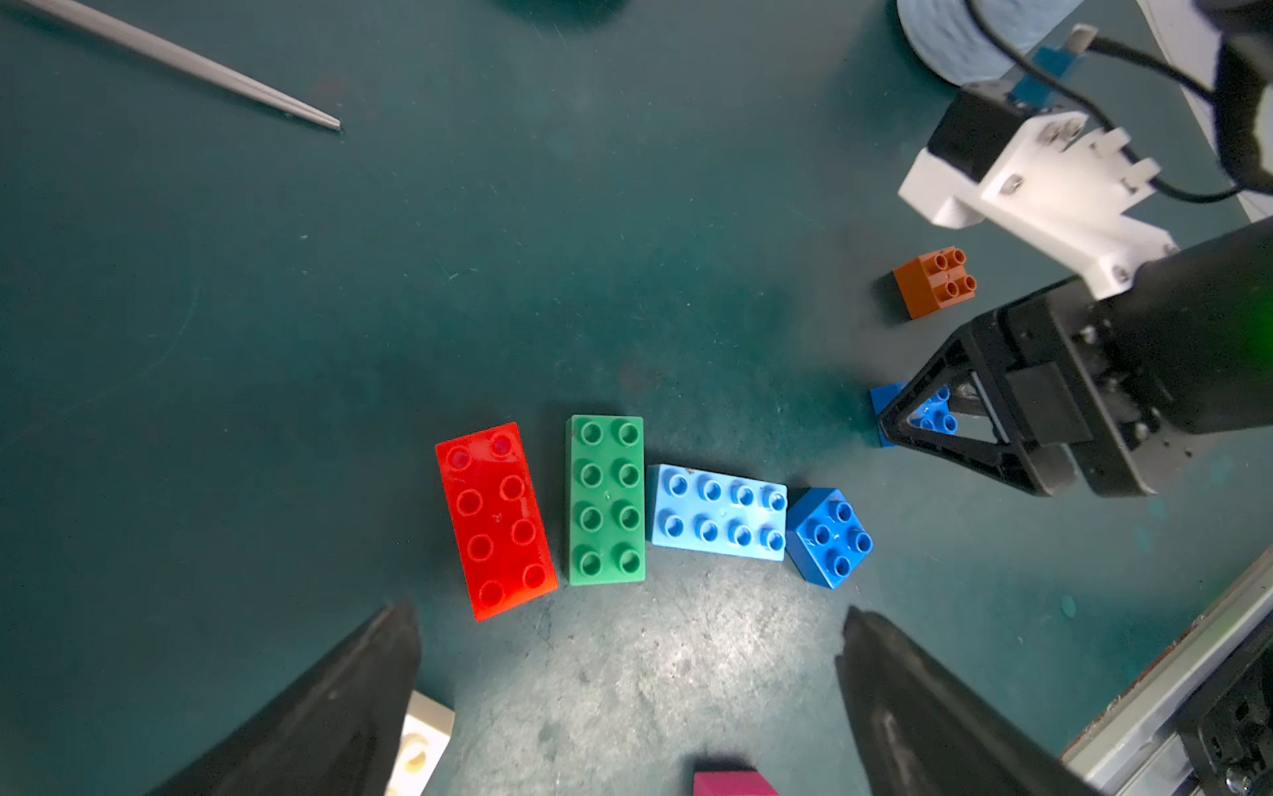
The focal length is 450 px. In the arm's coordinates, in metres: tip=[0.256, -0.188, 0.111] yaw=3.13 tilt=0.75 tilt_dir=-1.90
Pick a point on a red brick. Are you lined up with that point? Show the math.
Red brick: pixel (497, 519)
Going straight down, the gripper lands at: (572, 578)
Error right in the image ≈ -0.029 m
Error up in the image ≈ 0.021 m
Image right, in the arm's axes = (cos(yaw), sin(yaw)) = (cos(3.13), sin(3.13)) = (-1.000, 0.012)
Image up, in the arm's axes = (-sin(yaw), cos(yaw)) = (-0.012, -1.000)
Move = error right * image right + error up * image up = -0.029 * (-1.000, 0.012) + 0.021 * (-0.012, -1.000) = (0.029, -0.021) m
New position = tip + move = (0.256, -0.188) + (0.029, -0.021) = (0.285, -0.209) m
Distance to move = sqrt(0.029^2 + (-0.021)^2) = 0.036 m
Lined up (within 0.02 m)? 0.036 >= 0.02, so no
